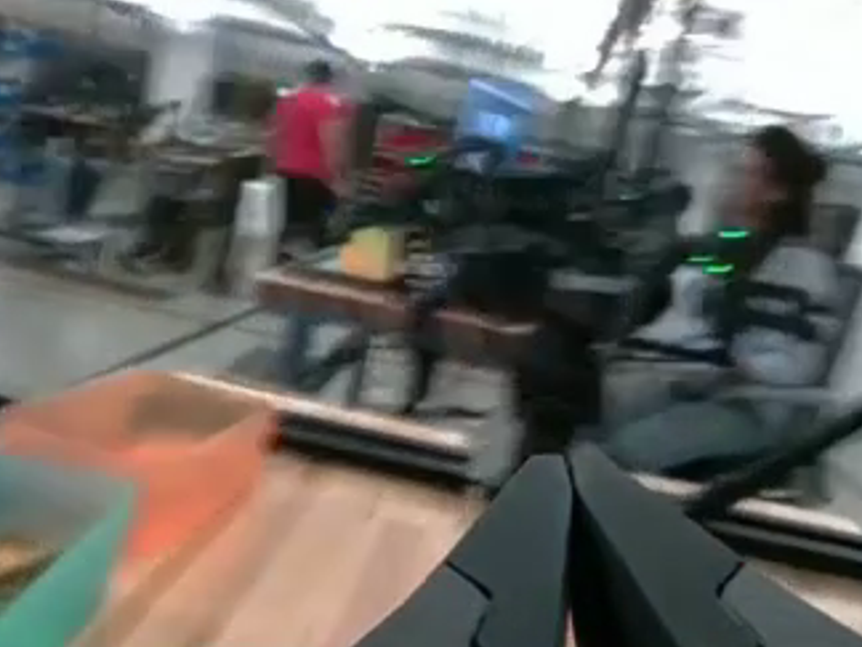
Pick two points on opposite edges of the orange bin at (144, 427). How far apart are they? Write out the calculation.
Real span ≈ 14.7 cm
Edges: (82, 386), (233, 512)
Span in the image = √((233 - 82)² + (512 - 386)²) = 197 px
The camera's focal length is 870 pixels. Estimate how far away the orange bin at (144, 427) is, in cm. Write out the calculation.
Distance from the camera = focal length · real span / span in the image = 870 · 14.7 / 197 = 64.9 cm
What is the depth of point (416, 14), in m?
4.776
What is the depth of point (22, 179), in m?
5.287
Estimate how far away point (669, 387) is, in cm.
192.3
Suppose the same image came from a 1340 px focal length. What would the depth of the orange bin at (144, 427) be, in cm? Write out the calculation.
Distance from the camera = focal length · real span / span in the image = 1340 · 14.7 / 197 = 100.0 cm
